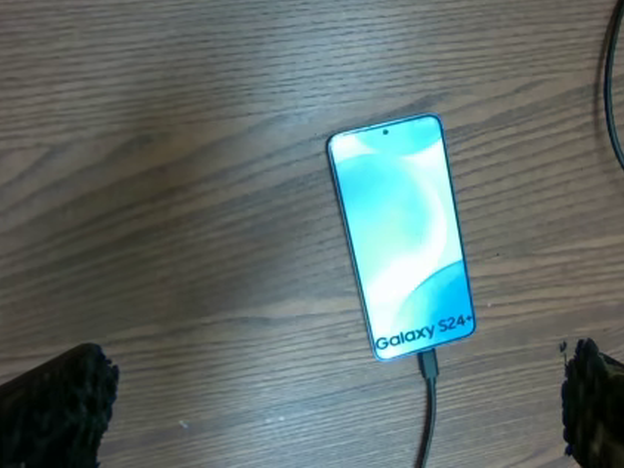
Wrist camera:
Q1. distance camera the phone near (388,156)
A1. The depth is 12.0 in.

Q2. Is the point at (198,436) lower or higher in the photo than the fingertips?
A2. The point at (198,436) is lower in the photo.

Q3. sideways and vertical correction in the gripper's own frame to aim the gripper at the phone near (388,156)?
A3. Move the gripper 1.1 in to the right and 1.4 in down.

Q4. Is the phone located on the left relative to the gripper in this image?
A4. no

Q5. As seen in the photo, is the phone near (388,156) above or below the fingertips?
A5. The phone near (388,156) appears above the fingertips in the photo.

